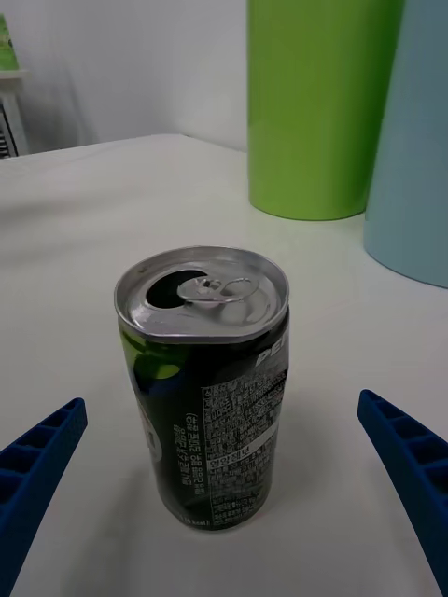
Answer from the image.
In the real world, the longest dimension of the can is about 4.4 inches.
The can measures 2.0 inches across.
